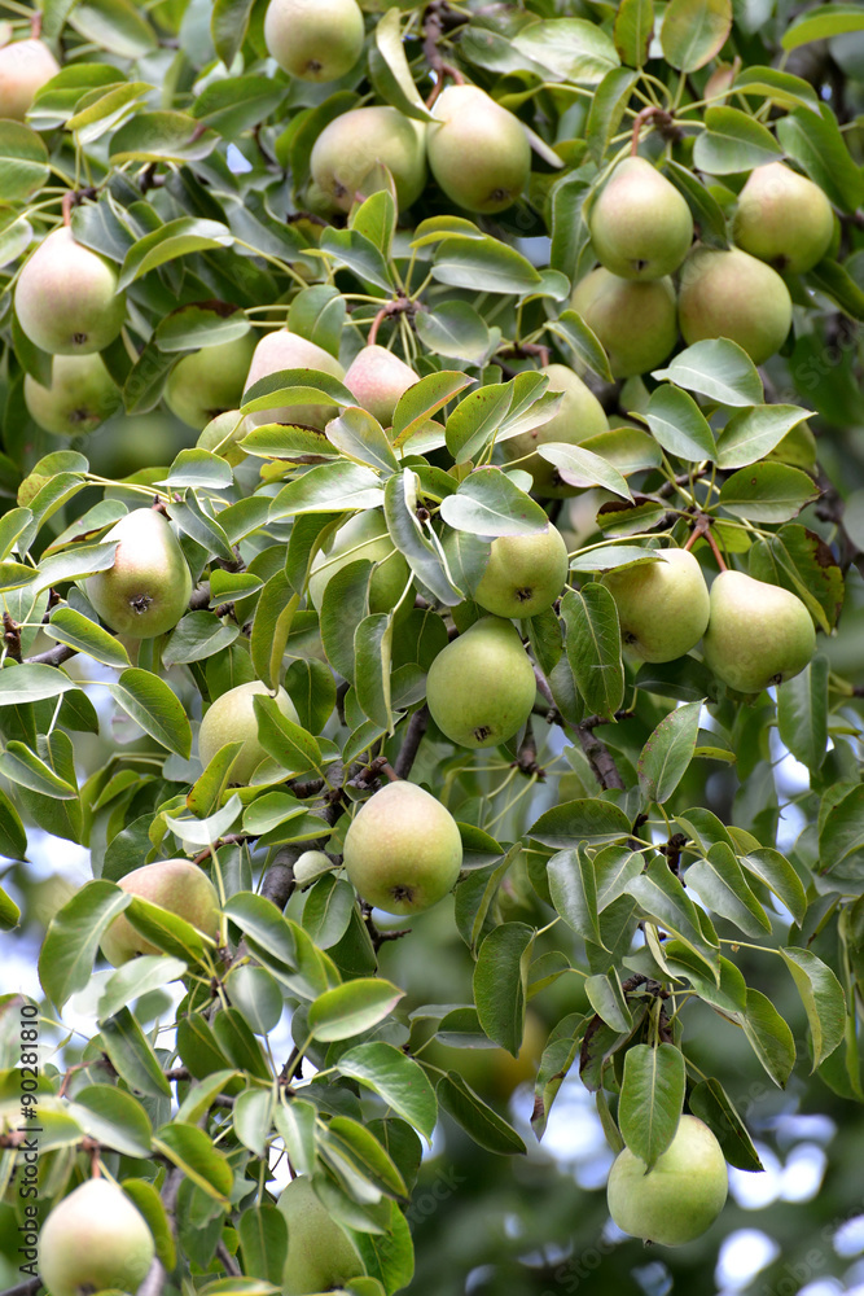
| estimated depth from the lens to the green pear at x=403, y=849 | 109.9 cm |
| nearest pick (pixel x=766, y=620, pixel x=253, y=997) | pixel x=253, y=997 |
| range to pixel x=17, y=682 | 109.8 cm |
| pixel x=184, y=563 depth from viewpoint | 120.8 cm |
